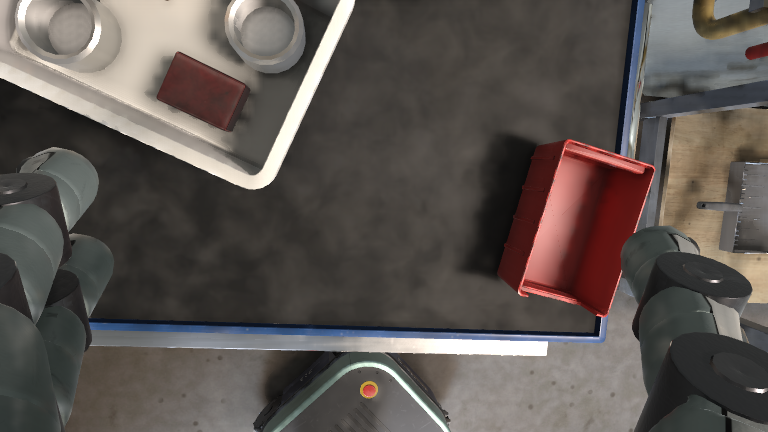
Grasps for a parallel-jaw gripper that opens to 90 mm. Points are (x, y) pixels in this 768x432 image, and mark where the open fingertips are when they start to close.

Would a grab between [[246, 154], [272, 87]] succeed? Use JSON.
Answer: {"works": false, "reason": "misses"}

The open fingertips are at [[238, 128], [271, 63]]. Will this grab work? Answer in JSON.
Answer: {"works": false, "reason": "finger_hits_object"}

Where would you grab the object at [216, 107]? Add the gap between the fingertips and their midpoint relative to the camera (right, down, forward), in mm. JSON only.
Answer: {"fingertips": [[193, 128], [223, 62]], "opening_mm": 72, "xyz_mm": [-175, -121, 495]}

